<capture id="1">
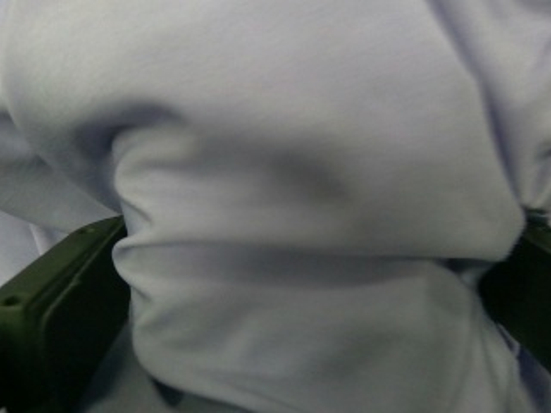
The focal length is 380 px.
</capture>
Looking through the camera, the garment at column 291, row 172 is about 0.070 m away.
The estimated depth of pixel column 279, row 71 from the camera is 0.067 m.
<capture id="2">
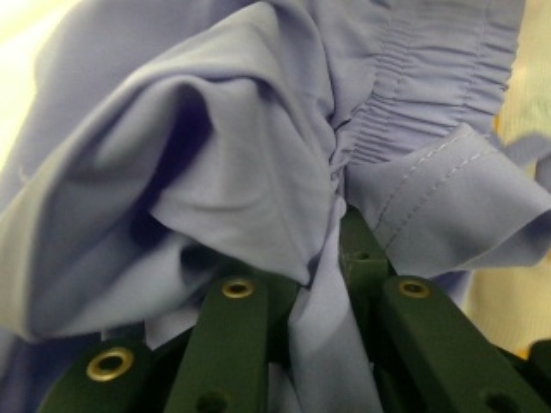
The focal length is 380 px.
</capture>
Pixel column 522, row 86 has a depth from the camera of 0.185 m.
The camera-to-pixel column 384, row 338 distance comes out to 0.067 m.
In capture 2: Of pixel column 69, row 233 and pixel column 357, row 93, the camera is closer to pixel column 69, row 233.
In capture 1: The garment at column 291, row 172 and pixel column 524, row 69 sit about 0.054 m from each other.
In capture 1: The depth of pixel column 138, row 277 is 0.076 m.
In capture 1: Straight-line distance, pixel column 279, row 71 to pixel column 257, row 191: 0.022 m.
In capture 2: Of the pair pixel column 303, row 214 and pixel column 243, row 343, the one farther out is pixel column 303, row 214.
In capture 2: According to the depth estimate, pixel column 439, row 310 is 0.061 m from the camera.
